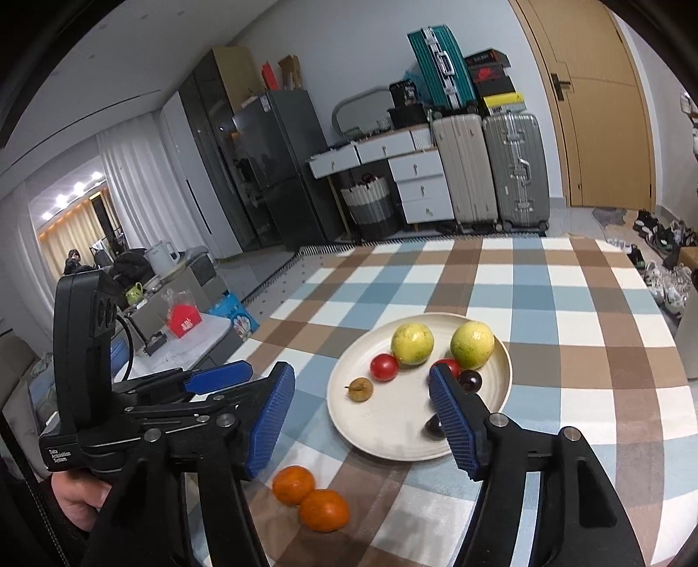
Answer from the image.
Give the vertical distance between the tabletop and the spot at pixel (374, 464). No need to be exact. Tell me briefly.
The spot at pixel (374, 464) is 0 centimetres above the tabletop.

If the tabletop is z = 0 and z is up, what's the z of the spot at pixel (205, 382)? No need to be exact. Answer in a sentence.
Relative to the tabletop, the height of the spot at pixel (205, 382) is 13 centimetres.

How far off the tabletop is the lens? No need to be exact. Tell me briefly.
The lens's height over the tabletop is 24 centimetres.

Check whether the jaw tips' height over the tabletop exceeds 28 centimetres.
no

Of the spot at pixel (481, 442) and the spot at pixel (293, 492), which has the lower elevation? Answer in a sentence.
Of the spot at pixel (481, 442) and the spot at pixel (293, 492), the spot at pixel (293, 492) is lower.

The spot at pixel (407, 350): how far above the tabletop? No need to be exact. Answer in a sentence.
Measured up from the tabletop, the spot at pixel (407, 350) is at 4 centimetres.

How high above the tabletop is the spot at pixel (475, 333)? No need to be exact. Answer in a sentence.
Measured up from the tabletop, the spot at pixel (475, 333) is at 5 centimetres.

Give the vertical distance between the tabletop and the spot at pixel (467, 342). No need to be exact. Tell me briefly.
The spot at pixel (467, 342) is 5 centimetres above the tabletop.

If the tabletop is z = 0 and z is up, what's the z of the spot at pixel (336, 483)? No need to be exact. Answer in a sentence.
Relative to the tabletop, the height of the spot at pixel (336, 483) is 0 centimetres.

